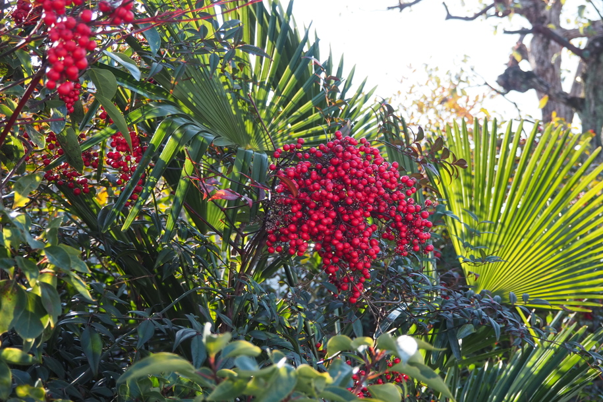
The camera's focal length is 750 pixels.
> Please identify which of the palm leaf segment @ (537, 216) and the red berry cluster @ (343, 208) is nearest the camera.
the red berry cluster
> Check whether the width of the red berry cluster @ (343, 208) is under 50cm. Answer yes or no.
yes
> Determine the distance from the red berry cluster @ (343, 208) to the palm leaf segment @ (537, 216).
29.7in
